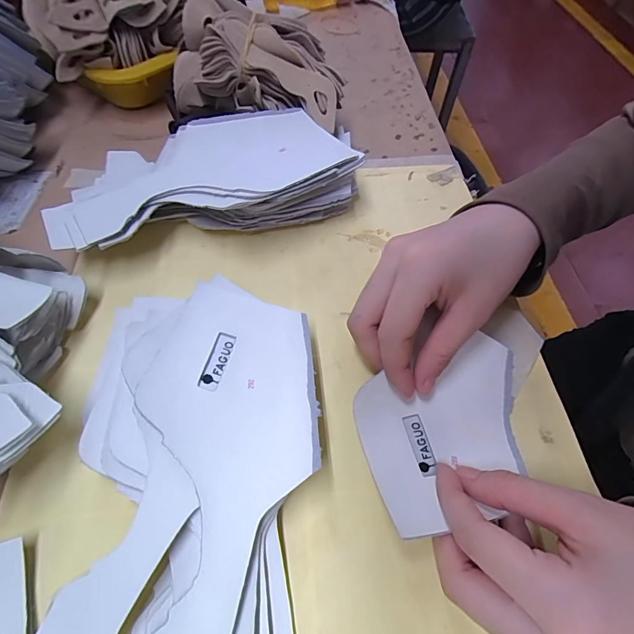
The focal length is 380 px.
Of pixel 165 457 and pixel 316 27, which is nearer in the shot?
pixel 165 457

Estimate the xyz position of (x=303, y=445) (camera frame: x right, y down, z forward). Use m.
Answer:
(-0.007, 0.065, 0.191)

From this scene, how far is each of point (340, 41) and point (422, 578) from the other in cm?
54.9

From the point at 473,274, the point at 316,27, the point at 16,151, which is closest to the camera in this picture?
the point at 473,274

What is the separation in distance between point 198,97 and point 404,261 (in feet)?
0.819

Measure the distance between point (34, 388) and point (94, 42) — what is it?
1.014ft

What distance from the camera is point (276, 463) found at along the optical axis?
0.614 feet

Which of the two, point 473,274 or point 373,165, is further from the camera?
point 373,165

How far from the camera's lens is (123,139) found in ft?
1.179

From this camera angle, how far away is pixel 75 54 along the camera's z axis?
33.3 cm

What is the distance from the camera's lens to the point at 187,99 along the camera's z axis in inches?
12.88

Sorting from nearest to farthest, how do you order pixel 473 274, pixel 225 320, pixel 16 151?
pixel 473 274 < pixel 225 320 < pixel 16 151

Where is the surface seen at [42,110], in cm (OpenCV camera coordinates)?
(-27.1, -20.3, 37.4)

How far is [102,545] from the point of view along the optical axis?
0.191 meters

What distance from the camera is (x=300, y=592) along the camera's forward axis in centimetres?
18.0

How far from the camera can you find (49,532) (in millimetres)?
192

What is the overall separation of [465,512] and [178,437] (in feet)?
0.461

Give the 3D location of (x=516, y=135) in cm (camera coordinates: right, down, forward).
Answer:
(98.9, -90.3, 188.0)

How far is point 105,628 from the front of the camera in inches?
6.25

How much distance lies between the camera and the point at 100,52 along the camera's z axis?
34.0 cm

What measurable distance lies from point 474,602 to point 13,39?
51.7 centimetres

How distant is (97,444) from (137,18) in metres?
0.369

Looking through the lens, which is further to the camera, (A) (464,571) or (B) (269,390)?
(B) (269,390)
